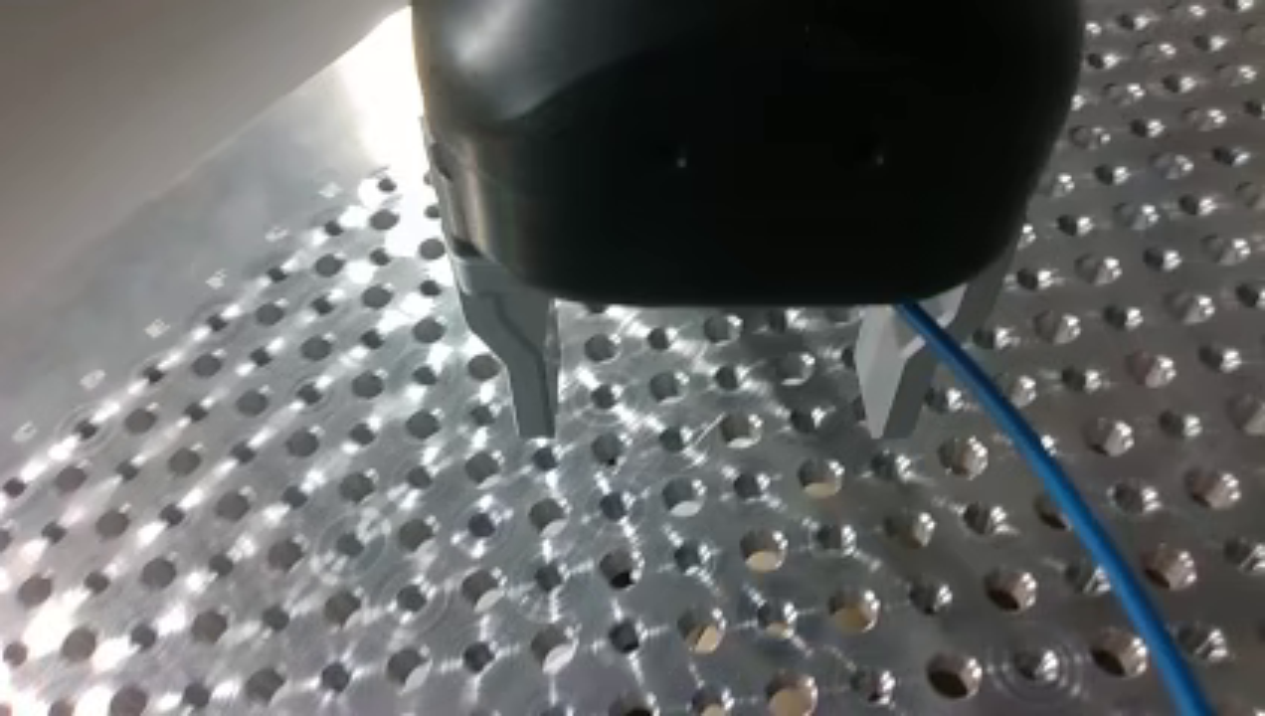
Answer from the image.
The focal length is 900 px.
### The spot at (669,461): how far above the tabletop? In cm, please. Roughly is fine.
About 0 cm

